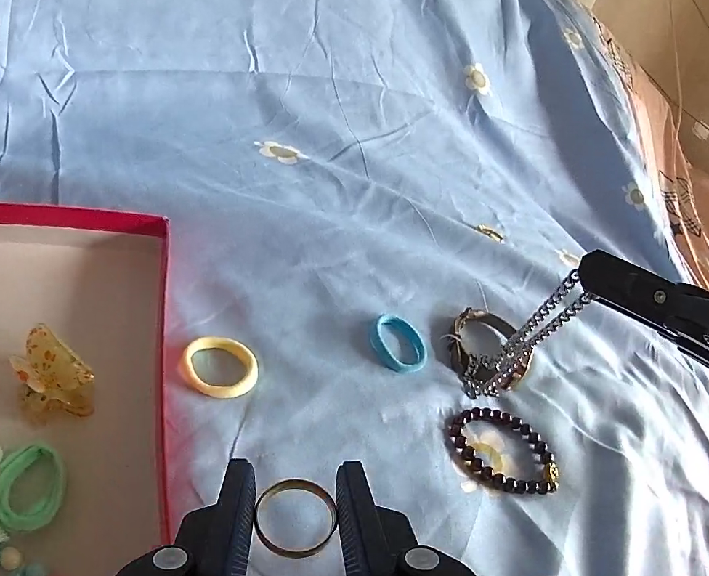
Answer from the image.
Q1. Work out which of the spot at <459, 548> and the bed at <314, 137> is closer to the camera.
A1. The spot at <459, 548>.

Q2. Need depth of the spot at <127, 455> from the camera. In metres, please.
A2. 0.163 metres.

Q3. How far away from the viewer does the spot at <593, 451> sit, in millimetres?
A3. 260 millimetres.

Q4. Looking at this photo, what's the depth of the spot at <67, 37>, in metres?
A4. 0.312 metres.

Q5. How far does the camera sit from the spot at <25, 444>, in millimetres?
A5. 144 millimetres.

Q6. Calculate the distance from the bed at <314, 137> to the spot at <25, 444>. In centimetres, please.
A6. 37.4 centimetres.

